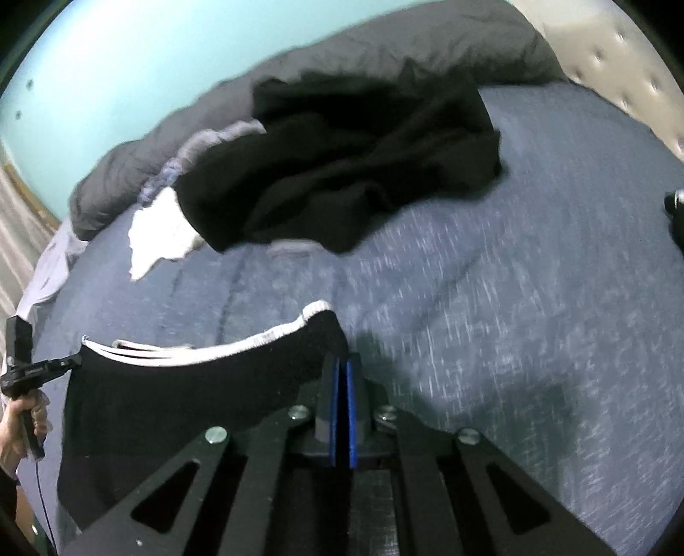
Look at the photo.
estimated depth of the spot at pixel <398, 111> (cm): 20
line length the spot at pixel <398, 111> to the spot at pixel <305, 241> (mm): 156
